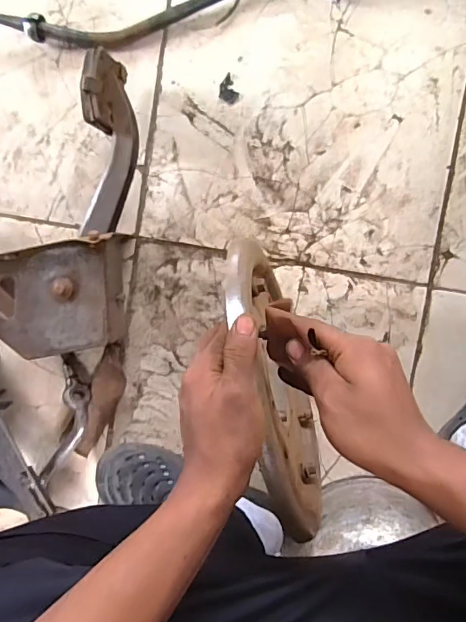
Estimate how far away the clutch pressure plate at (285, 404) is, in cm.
51.3
